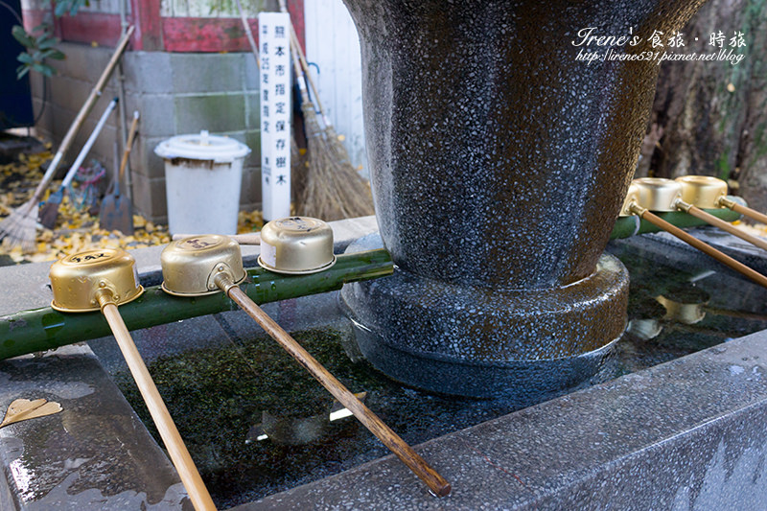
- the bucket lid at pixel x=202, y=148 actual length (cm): 42
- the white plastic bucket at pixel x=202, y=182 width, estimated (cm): 45
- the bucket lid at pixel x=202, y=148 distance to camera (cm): 405
